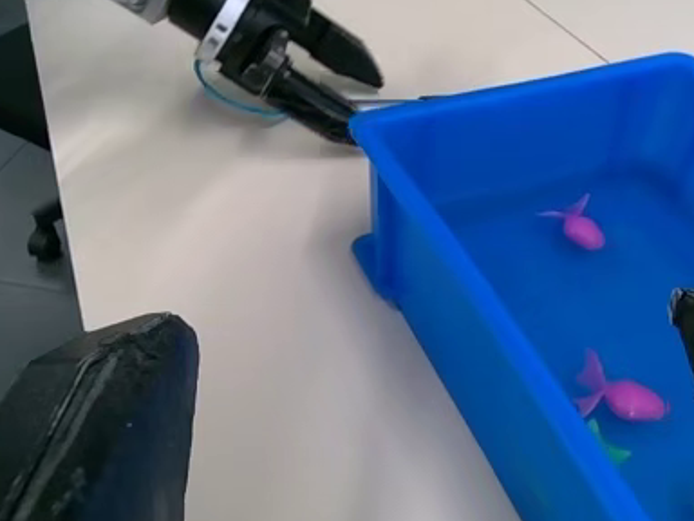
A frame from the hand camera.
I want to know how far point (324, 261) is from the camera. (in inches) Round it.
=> 15
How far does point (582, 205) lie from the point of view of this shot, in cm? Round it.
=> 38
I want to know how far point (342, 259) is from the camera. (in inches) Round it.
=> 15
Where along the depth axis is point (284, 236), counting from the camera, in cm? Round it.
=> 39
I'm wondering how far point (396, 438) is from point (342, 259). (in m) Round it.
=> 0.11
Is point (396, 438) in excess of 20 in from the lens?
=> No.
